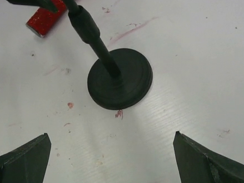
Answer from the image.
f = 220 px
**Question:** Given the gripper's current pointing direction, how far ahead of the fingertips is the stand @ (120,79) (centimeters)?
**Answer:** The fingertips would come level with the stand @ (120,79) after a forward move of 18.0 centimeters.

